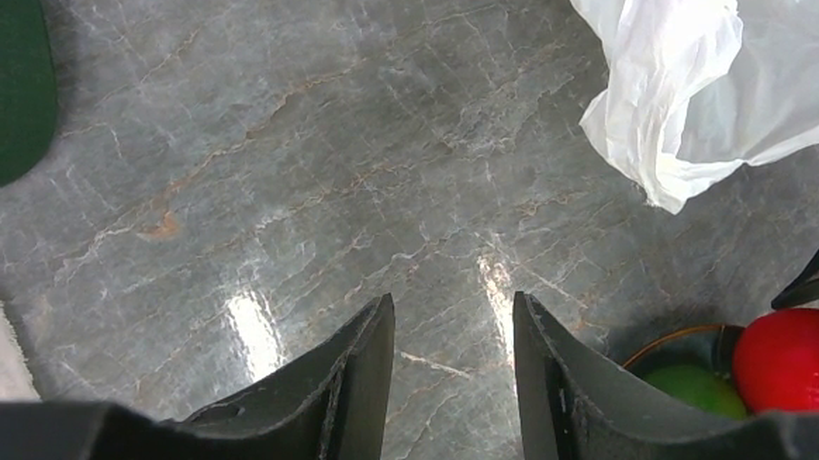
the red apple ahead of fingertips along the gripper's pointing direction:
6.4 cm
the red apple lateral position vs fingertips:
19.7 cm to the right
